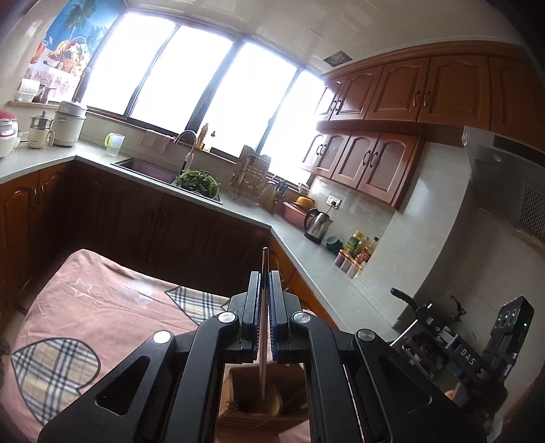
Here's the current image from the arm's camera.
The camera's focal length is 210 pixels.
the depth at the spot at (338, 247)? About 145.1 cm.
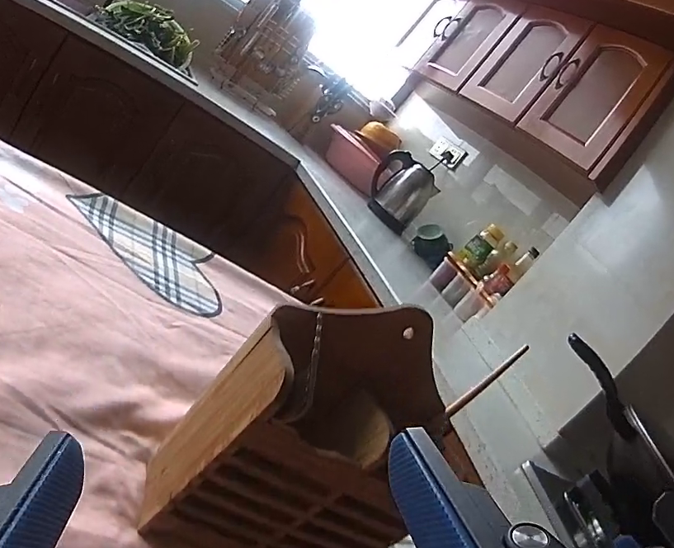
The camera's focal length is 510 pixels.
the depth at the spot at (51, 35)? About 99.3 cm.
